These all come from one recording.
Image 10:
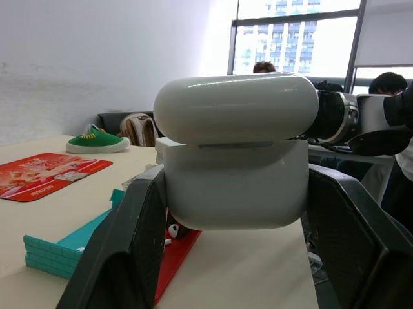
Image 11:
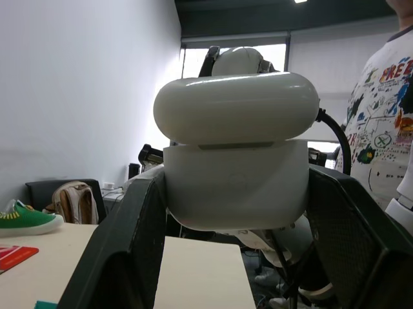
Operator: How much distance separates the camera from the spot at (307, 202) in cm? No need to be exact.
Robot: 9
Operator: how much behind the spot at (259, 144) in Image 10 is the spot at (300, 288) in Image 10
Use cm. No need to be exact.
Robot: 17
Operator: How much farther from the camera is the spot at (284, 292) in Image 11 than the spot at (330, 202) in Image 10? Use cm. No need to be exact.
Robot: 17
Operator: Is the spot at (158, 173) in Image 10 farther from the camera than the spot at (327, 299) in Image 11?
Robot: No
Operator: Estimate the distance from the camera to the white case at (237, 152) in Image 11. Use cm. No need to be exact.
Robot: 9
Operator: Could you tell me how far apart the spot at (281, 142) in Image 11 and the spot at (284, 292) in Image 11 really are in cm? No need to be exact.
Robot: 22
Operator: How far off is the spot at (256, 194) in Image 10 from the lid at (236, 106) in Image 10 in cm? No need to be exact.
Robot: 3
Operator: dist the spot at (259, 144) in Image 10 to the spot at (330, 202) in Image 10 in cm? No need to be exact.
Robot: 3
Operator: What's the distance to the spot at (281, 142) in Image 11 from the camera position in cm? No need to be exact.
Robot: 9
